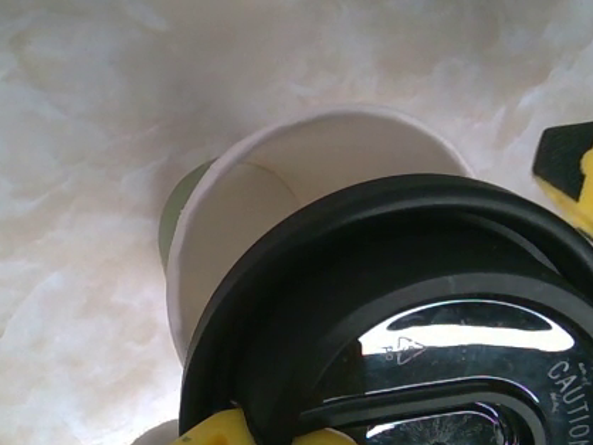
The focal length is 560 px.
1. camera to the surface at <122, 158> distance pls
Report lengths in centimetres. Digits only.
21.8
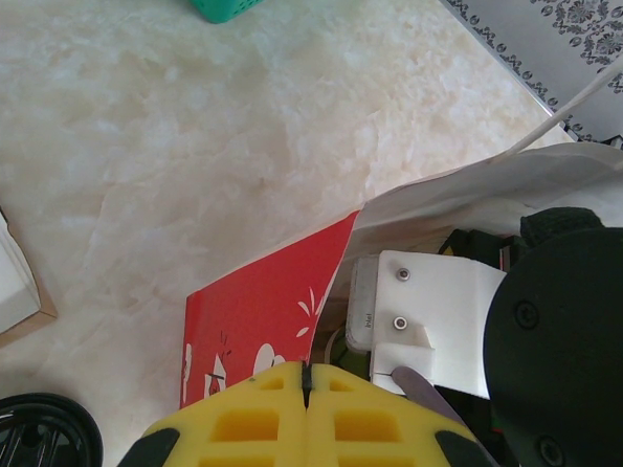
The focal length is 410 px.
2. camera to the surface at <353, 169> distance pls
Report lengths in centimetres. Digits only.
43.1
